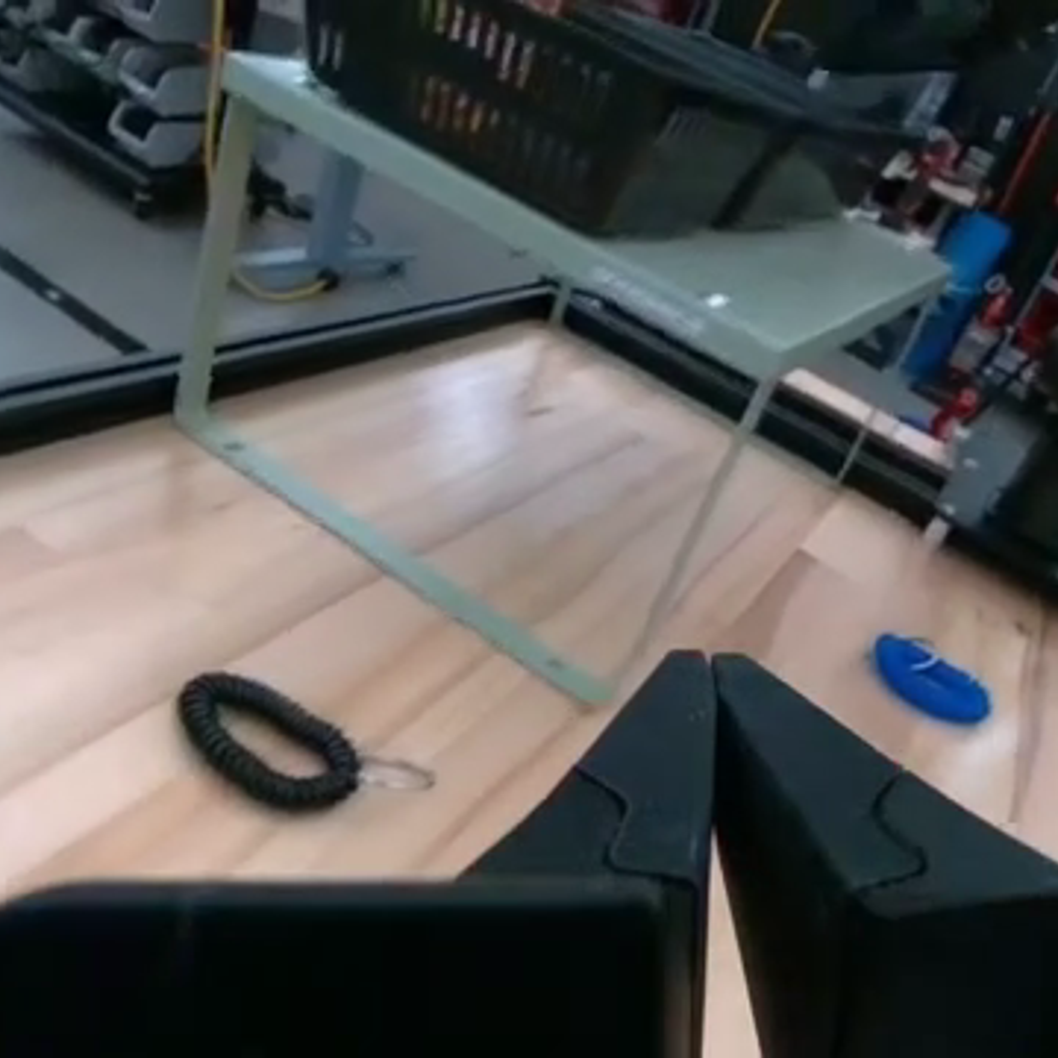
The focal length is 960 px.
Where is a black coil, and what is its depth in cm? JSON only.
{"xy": [216, 692], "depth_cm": 28.6}
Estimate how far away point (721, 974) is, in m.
0.276
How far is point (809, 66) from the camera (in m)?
0.484
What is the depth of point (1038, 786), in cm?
41.4
